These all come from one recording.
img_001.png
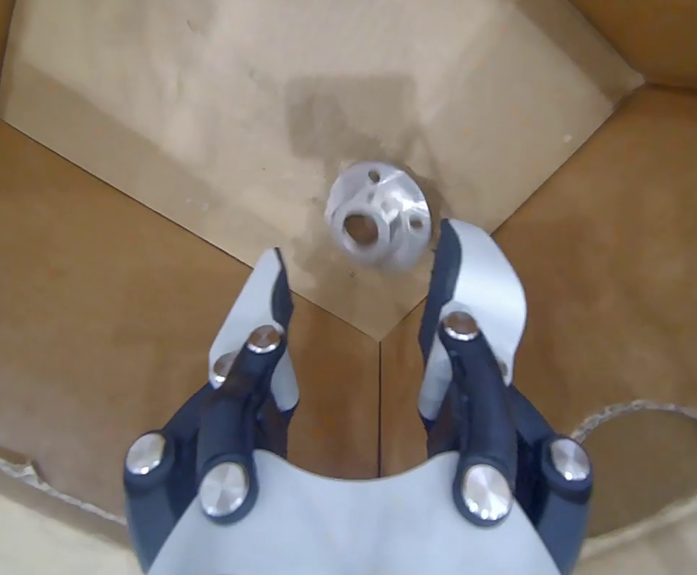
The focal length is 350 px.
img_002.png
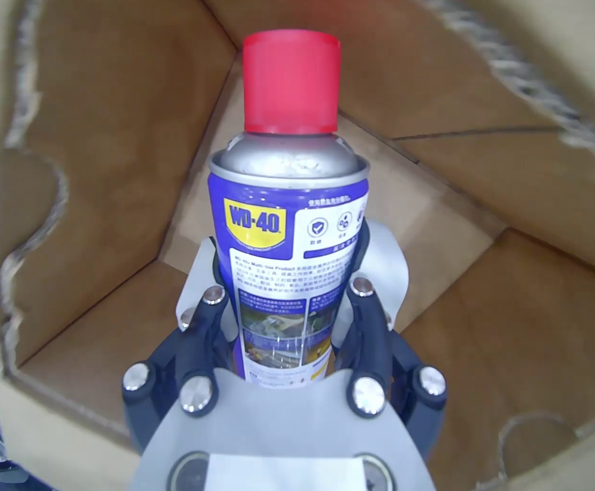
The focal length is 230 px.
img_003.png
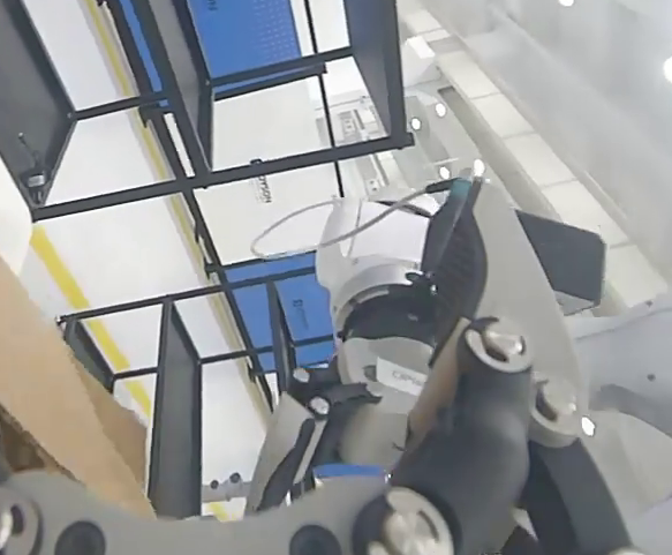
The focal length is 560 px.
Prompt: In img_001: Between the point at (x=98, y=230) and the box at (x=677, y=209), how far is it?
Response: 0.265 m.

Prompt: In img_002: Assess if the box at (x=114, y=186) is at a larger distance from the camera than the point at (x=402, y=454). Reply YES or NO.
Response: YES.

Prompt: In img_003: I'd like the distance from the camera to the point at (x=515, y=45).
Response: 6.196 m.

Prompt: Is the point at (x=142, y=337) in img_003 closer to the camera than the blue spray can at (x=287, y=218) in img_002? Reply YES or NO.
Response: NO.

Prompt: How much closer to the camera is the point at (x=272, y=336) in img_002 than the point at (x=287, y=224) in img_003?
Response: 3.656 m.

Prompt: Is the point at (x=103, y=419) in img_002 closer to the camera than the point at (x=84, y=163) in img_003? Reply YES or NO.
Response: YES.

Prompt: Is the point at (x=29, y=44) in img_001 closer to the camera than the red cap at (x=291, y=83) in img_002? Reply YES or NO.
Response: NO.

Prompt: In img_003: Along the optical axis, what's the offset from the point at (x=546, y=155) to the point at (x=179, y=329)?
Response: -4.149 m.

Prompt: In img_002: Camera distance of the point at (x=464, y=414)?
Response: 0.173 m.

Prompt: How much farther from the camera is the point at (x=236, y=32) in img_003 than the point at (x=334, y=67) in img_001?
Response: 2.594 m.

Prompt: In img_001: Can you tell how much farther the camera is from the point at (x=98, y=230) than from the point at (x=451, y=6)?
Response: 0.047 m.

